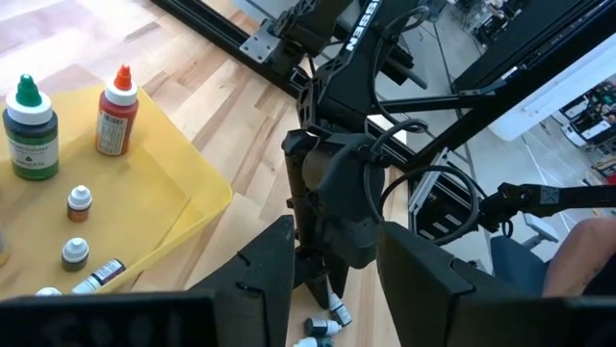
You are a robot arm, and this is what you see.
How far across, left or right, is the yellow tray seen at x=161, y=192 from the jaws?
[a] left by 0.189 metres [b] right by 0.189 metres
[a] left by 0.189 metres
on the wrist cam picture how far up or down is the green-labelled vial from where the fingers aim
Up by 0.016 metres.
does the gripper need to shift left to line up with the green-labelled vial
[a] Yes [b] No
[a] Yes
Along the approach vector, what's the offset from the TCP to the green-labelled vial?
[a] 0.043 metres [b] 0.023 metres [c] 0.151 metres [d] 0.081 metres
[c] 0.151 metres
